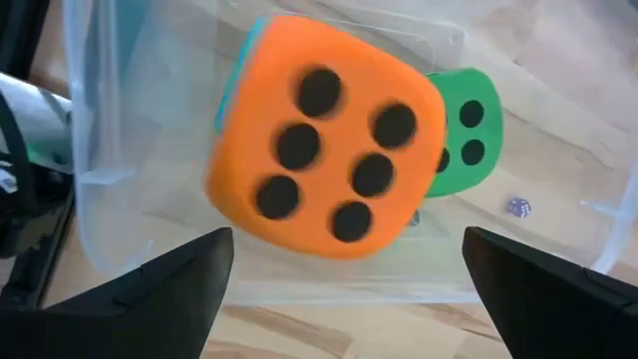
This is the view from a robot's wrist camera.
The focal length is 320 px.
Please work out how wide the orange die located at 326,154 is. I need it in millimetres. 78 mm
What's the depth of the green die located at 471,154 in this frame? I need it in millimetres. 212 mm
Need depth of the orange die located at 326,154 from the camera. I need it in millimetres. 111 mm
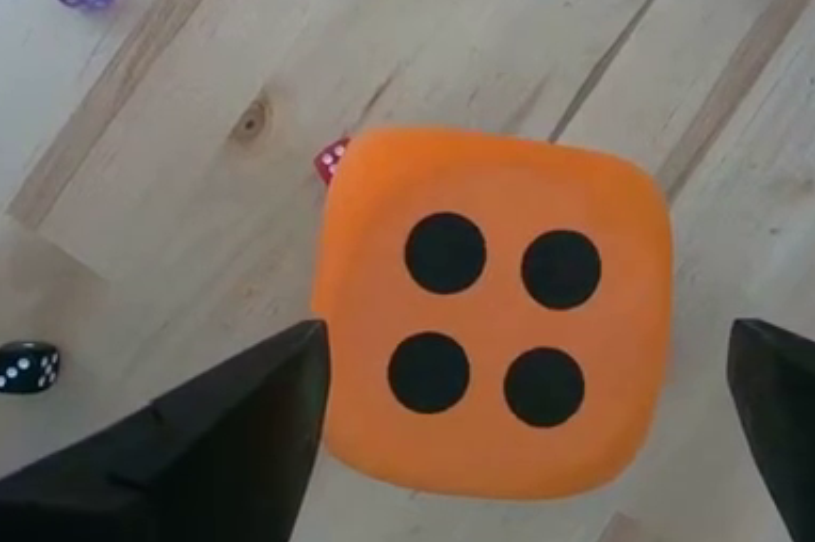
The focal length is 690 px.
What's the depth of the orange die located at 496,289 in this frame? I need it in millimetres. 146 mm
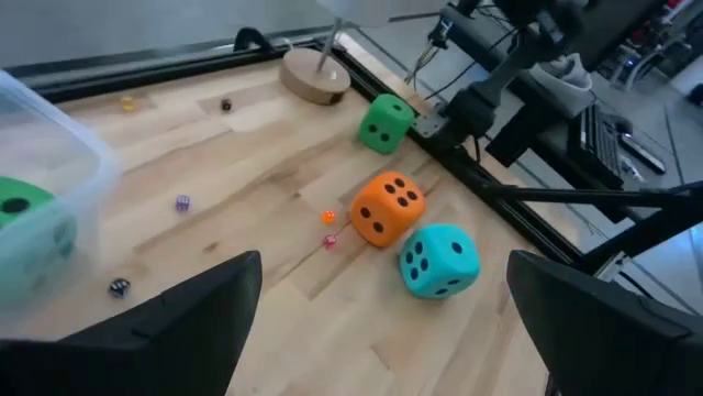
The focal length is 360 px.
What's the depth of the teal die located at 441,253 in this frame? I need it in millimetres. 463 mm
